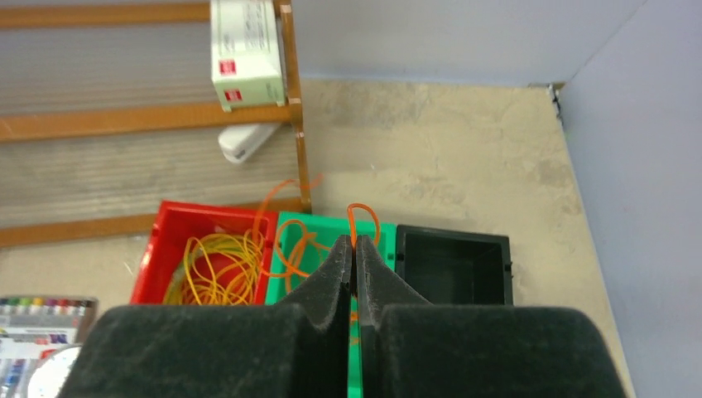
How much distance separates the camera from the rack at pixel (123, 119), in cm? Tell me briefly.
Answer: It's 30.5 cm away.
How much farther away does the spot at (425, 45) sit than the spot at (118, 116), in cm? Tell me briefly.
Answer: About 18.0 cm.
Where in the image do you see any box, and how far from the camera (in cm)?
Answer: (244, 50), 29.7 cm
